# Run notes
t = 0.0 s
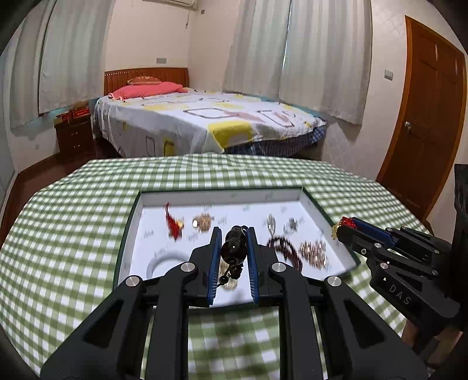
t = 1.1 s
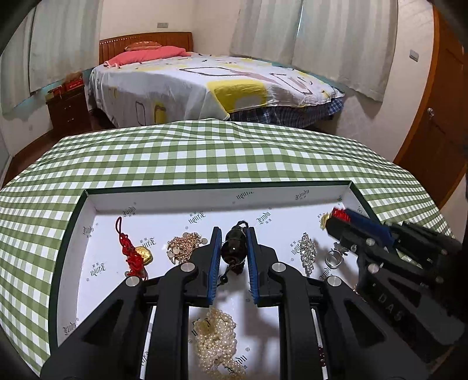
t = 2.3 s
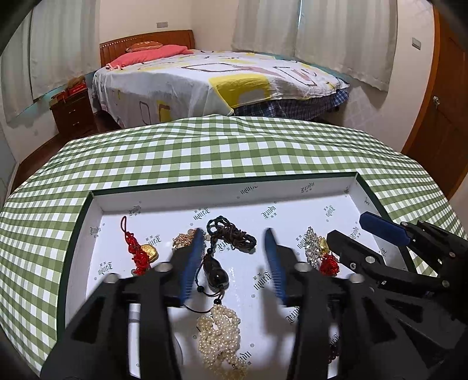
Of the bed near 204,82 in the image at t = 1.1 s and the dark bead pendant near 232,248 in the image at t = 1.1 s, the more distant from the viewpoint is the bed.
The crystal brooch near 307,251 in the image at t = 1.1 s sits 16.6 cm from the camera.
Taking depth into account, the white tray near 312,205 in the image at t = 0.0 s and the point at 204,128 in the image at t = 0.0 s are 41.5 cm apart.
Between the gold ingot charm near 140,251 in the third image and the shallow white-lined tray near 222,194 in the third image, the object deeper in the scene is the shallow white-lined tray.
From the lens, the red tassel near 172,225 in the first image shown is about 26.9 cm away.
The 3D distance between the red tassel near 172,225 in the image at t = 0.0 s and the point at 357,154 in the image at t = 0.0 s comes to 180.0 cm.
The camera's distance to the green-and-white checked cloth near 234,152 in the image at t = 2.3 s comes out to 25.9 cm.
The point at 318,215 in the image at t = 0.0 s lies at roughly 31.3 cm from the camera.
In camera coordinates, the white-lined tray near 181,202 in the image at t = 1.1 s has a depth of 17.8 cm.
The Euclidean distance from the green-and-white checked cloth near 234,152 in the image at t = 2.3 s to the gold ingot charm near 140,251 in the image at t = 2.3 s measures 18.3 cm.
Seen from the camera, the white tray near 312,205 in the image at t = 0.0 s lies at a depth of 33.2 cm.
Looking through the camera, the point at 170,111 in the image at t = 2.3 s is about 50.9 cm away.
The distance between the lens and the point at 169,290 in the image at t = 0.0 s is 5.8 cm.
